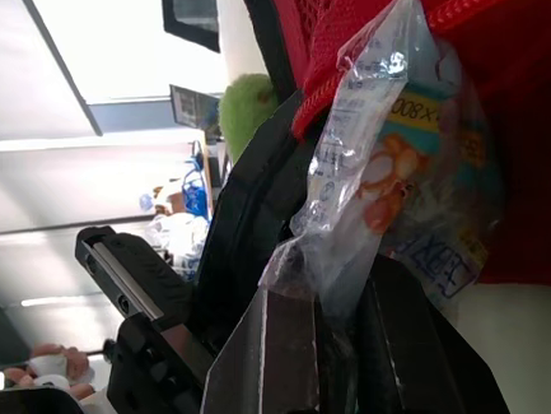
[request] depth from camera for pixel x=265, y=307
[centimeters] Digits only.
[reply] 6.9
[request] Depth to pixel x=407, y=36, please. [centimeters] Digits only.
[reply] 8.0
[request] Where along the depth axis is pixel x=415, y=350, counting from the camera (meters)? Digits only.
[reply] 0.063
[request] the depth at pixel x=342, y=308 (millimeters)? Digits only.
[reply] 74
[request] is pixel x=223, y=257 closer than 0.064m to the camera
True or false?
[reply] false
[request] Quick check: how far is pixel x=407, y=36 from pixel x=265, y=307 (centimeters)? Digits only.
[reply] 4.8
